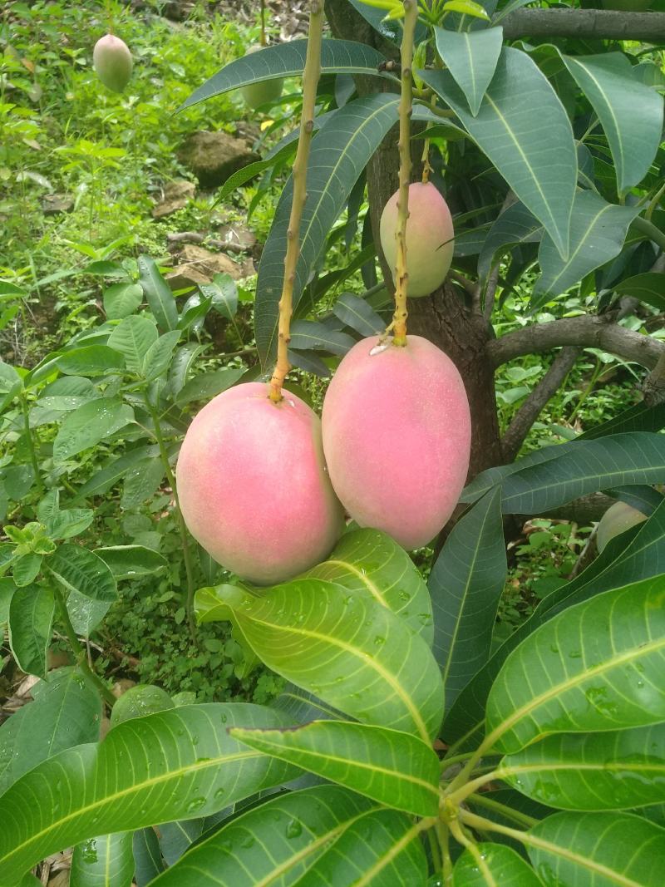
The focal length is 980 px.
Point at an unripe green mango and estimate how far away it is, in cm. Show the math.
Pixel: (421, 238)
Opposite edges: (416, 182), (425, 294)
Apparent size = √((425 - 416)² + (294 - 182)²) = 112 px
True size ≈ 8.7 cm
Depth = focal length · true size / apparent size = 980 · 8.7 / 112 = 76.1 cm
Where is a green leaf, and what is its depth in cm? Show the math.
Pixel: (320, 203)
Opposite edges: (262, 362), (371, 96)
Apparent size = √((371 - 262)² + (362 - 96)²) = 287 px
True size ≈ 19.6 cm
Depth = focal length · true size / apparent size = 980 · 19.6 / 287 = 66.9 cm
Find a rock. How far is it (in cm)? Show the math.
Pixel: (214, 157)
Opposite edges: (177, 156), (258, 157)
Apparent size = √((258 - 177)² + (157 - 156)²) = 81 px
True size ≈ 19.2 cm
Depth = focal length · true size / apparent size = 980 · 19.2 / 81 = 232.3 cm
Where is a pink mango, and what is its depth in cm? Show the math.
Pixel: (397, 438)
Opposite edges: (390, 344), (406, 546)
Apparent size = √((406 - 390)² + (546 - 344)²) = 203 px
True size ≈ 12.8 cm
Depth = focal length · true size / apparent size = 980 · 12.8 / 203 = 61.8 cm
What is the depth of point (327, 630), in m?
0.58
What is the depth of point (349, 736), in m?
0.52
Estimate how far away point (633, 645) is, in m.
0.54
